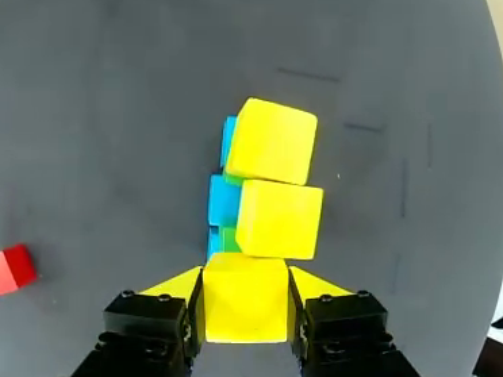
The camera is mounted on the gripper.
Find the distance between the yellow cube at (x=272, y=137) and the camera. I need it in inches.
roughly 4.4 in

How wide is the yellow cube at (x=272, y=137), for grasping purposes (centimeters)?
roughly 3.2 cm

